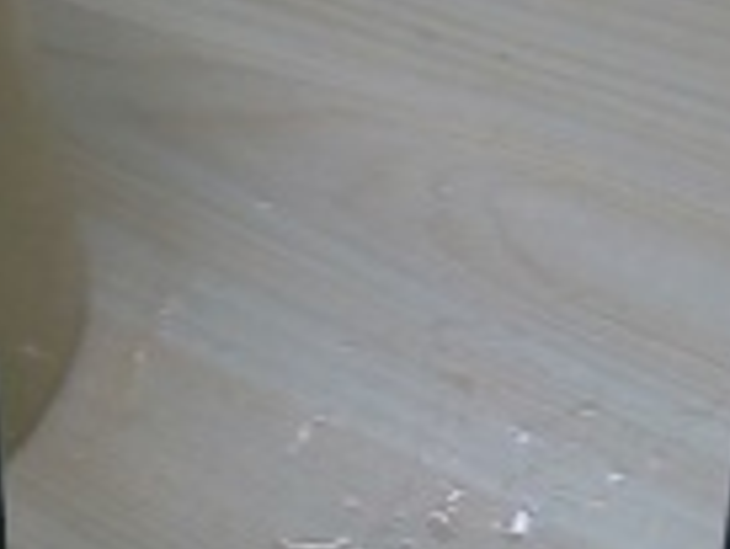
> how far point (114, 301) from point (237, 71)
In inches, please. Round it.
3 inches
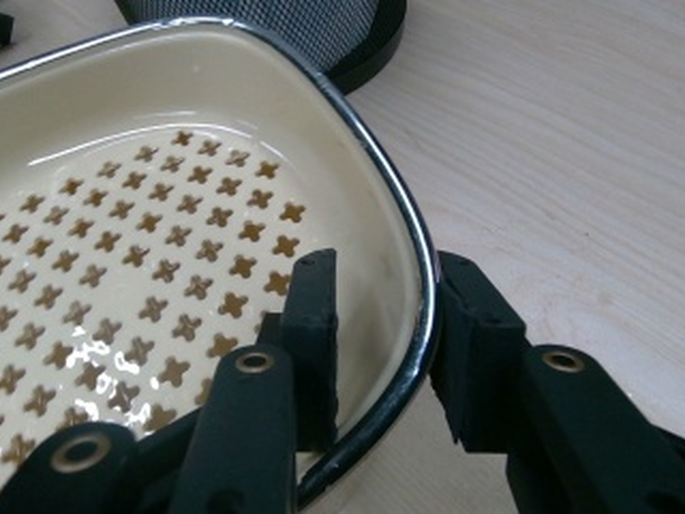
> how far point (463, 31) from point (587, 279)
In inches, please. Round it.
8 inches
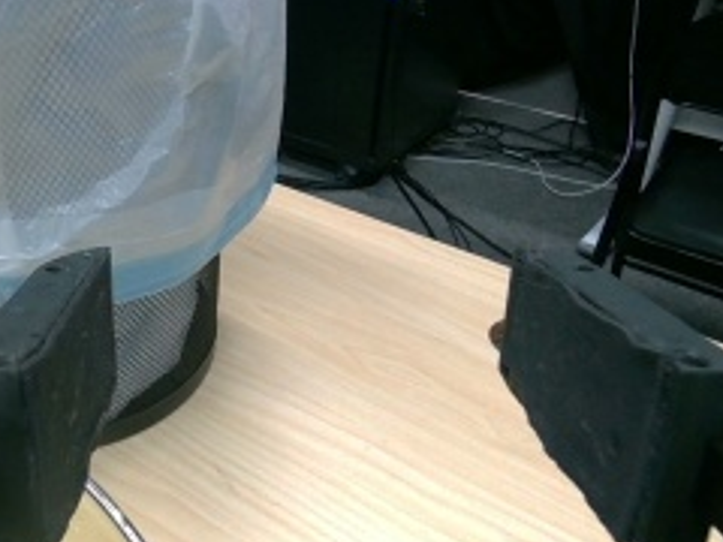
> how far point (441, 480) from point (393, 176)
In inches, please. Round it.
69 inches
